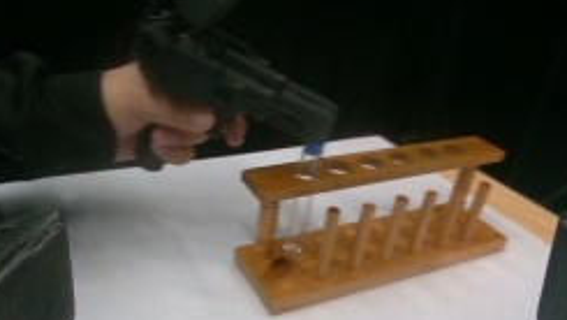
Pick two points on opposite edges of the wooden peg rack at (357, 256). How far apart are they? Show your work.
True span ≈ 10.2 cm
Edges: (362, 154), (381, 283)
Span in pixels = √((381 - 362)² + (283 - 154)²) = 130 px
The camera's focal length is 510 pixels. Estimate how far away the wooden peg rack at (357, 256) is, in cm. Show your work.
Depth = focal length × true span / span in pixels = 510 × 10.2 / 130 = 40.0 cm
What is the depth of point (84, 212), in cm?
45.5
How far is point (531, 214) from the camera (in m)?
0.560
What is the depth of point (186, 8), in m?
0.314
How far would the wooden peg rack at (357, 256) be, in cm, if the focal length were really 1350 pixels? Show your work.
Depth = focal length × true span / span in pixels = 1350 × 10.2 / 130 = 105.9 cm
